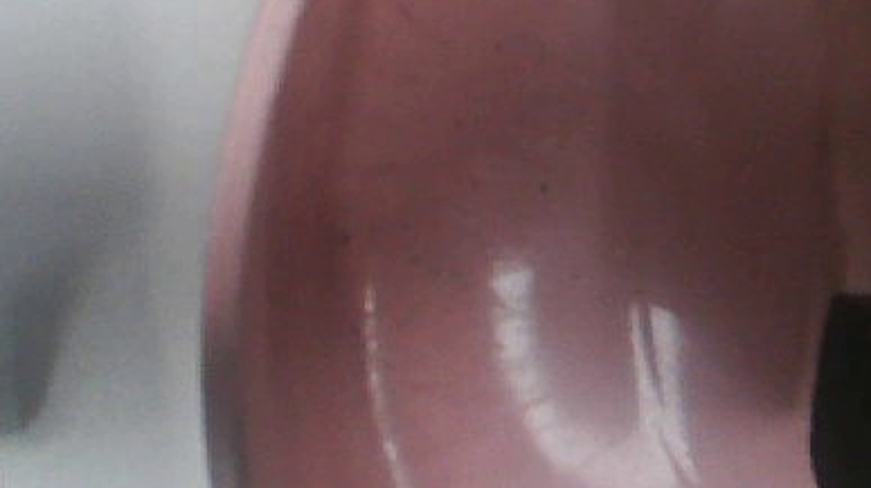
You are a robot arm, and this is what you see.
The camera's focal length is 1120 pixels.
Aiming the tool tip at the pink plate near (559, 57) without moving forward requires 0.7 in right and 1.4 in up.
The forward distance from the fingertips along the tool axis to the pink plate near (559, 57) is 0.3 in.
